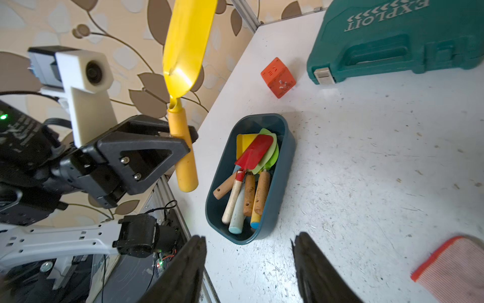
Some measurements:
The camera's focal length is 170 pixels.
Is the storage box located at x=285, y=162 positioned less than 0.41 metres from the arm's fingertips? yes
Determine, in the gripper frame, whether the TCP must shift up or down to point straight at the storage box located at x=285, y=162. down
